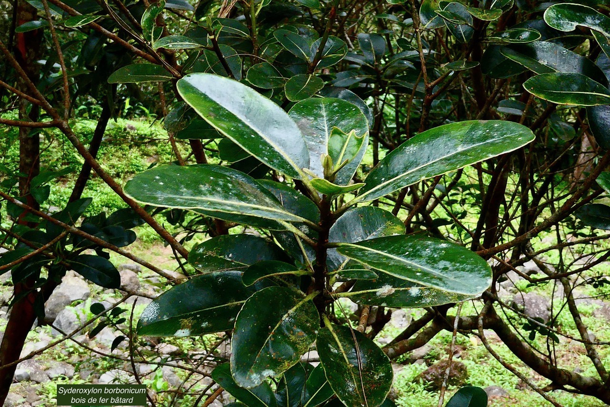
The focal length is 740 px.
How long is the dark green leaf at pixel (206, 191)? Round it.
Roughly 15 cm.

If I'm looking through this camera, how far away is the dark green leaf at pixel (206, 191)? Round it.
Roughly 60 cm.

